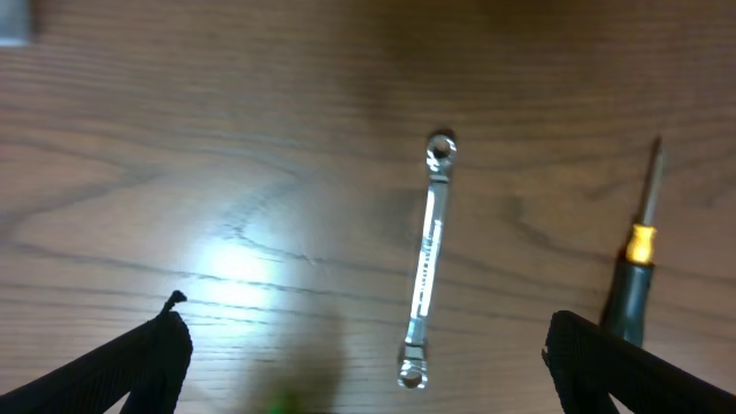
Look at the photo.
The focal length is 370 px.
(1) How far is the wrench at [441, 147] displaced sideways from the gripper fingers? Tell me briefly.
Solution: Looks like 4.4 cm right.
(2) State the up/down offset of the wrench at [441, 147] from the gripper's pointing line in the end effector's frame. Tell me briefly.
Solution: Roughly 1.1 cm up.
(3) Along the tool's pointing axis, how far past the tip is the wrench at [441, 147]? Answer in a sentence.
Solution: It's 14.2 cm.
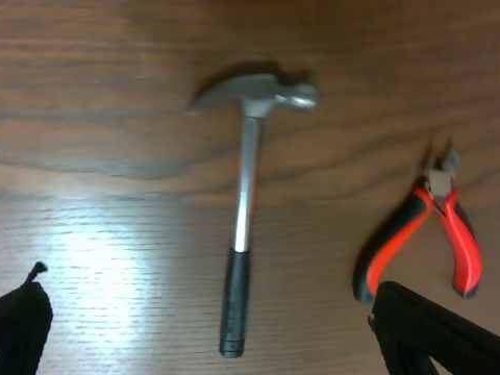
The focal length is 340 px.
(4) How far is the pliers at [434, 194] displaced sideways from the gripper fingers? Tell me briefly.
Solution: Looks like 13.6 cm right.
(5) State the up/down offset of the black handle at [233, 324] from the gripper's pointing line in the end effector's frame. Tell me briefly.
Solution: Roughly 10.2 cm down.
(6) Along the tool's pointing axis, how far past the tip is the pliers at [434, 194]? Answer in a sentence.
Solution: It's 11.1 cm.
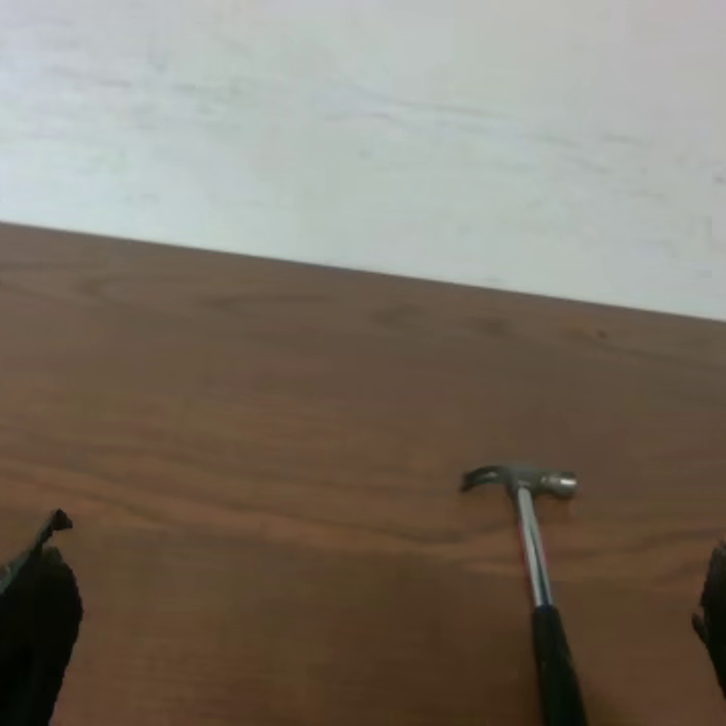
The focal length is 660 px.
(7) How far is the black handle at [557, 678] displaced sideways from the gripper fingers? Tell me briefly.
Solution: Looks like 7.1 cm right.
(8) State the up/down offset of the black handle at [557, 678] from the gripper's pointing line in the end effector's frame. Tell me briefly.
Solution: Roughly 15.8 cm down.
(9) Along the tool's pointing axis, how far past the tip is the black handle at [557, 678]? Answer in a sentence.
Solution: It's 11.7 cm.
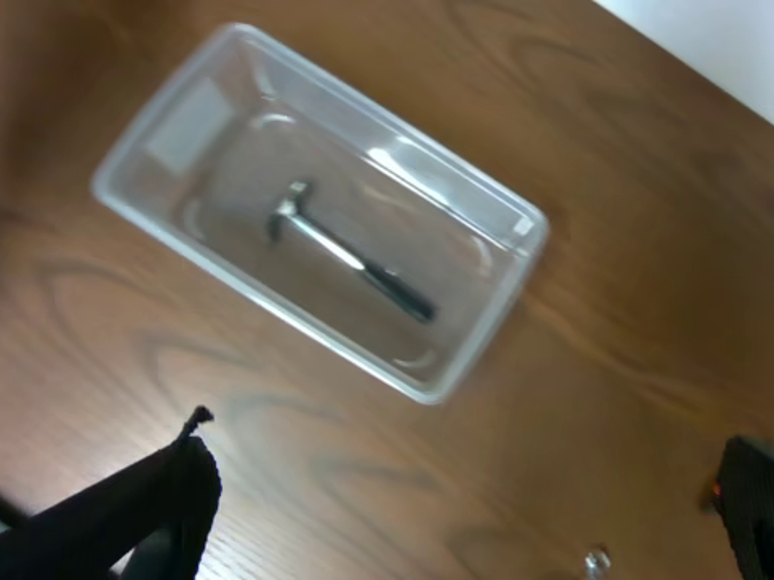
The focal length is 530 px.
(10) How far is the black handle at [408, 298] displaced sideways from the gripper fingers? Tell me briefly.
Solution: Looks like 5.5 cm left.
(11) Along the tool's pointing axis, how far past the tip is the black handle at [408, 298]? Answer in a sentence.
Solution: It's 38.4 cm.
